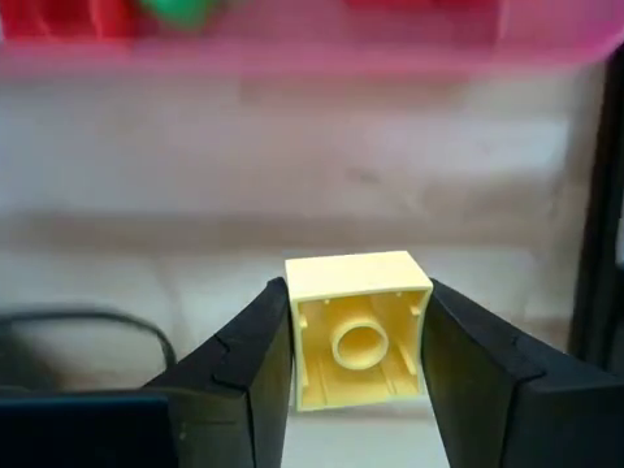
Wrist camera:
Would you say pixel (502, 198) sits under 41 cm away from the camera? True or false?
true

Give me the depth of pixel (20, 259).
18.6 cm

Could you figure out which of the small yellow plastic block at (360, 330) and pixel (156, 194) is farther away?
pixel (156, 194)

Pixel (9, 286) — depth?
18.9 cm

